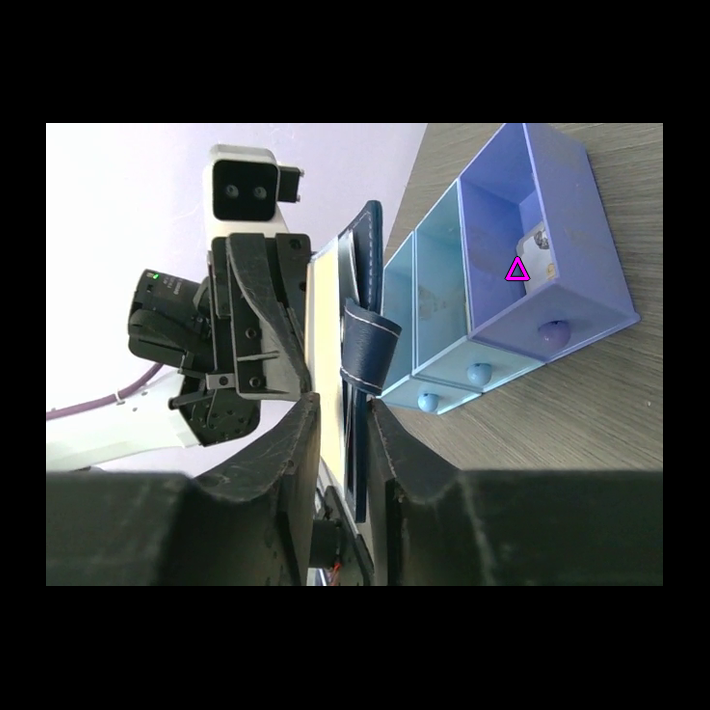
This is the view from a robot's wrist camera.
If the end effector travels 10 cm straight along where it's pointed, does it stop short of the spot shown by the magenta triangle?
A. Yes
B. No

A. Yes

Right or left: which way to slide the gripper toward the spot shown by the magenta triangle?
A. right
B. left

A. right

